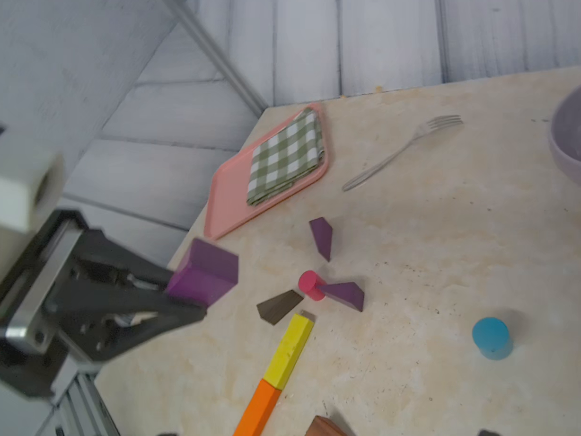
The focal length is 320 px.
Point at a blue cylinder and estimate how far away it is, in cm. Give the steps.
Pixel: (492, 338)
Edge pixels: (477, 346), (508, 330)
Size in the image = √((508 − 477)² + (346 − 330)²) = 35 px
Actual size ≈ 2.8 cm
Distance from the camera = focal length × actual size ÷ size in the image = 320 × 2.8 ÷ 35 = 25.6 cm
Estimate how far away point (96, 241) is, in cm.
19.1
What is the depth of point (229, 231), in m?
0.630
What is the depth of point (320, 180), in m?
0.552
